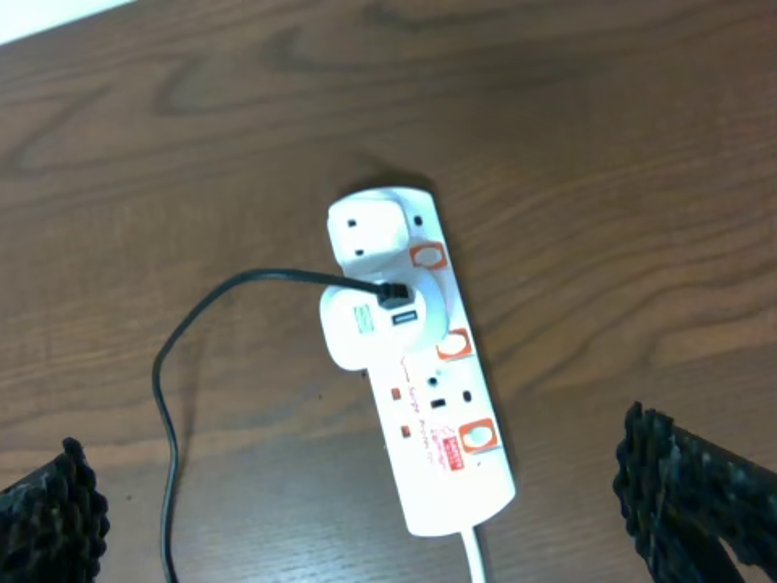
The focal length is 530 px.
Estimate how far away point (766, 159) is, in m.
0.323
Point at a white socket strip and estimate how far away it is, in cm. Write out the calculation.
Pixel: (411, 345)
Edge pixels: (357, 194), (456, 531)
Apparent size = √((456 - 357)² + (531 - 194)²) = 351 px
Actual size ≈ 20.7 cm
Distance from the camera = focal length × actual size / apparent size = 530 × 20.7 / 351 = 31.3 cm
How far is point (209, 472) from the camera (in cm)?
34.8
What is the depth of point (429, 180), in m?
0.353
